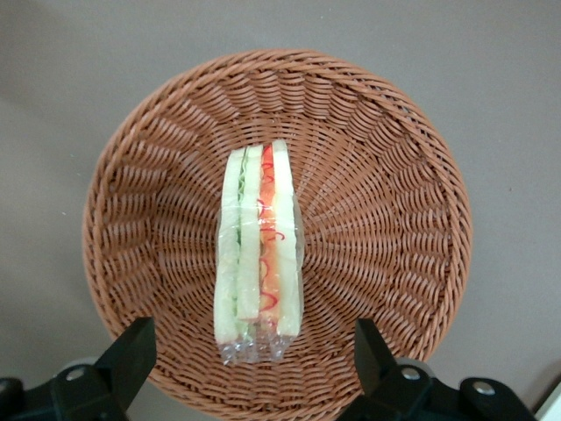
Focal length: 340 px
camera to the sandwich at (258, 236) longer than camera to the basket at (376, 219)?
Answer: no
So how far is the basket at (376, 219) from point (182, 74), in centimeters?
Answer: approximately 18.9 centimeters
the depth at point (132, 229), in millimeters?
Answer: approximately 280 millimeters
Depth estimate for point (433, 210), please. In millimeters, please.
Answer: approximately 263 millimeters
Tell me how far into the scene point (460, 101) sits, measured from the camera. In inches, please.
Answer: approximately 11.5 inches
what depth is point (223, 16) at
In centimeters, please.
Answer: approximately 27.9 centimeters
